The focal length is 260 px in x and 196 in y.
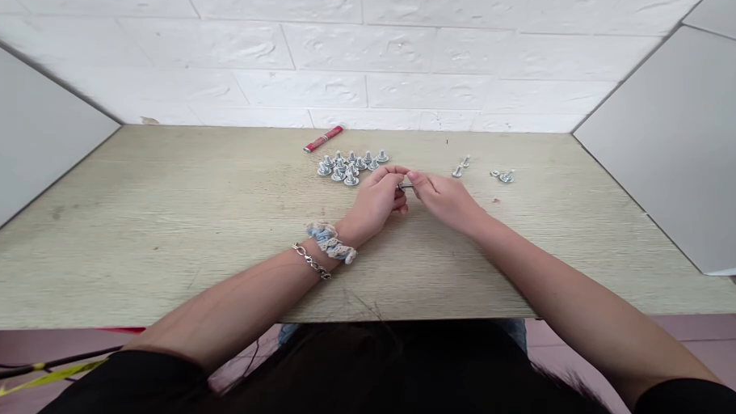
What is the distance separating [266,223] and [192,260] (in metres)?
0.09

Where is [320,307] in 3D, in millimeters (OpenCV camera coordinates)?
(-46, 134, 281)

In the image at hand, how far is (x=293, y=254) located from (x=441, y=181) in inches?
7.31

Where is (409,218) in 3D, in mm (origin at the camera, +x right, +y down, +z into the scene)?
(58, 19, 354)

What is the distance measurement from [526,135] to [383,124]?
290mm

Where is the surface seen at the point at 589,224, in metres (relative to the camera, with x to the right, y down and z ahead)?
(0.308, 0.032, 0.329)

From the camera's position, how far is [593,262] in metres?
0.29

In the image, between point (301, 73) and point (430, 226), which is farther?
point (301, 73)

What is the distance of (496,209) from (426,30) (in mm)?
329

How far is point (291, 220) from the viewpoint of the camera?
35.5 cm

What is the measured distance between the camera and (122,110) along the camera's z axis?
493 millimetres

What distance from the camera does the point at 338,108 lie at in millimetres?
445

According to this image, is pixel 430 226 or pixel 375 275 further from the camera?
pixel 430 226

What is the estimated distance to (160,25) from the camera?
33.0 cm

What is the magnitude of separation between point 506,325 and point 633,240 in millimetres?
267

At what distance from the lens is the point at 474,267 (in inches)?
11.76

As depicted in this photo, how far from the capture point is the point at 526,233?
12.81 inches

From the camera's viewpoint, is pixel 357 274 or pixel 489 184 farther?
pixel 489 184

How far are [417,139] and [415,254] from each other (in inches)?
11.30

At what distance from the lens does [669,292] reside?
273 mm

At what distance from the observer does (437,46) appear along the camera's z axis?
319 millimetres
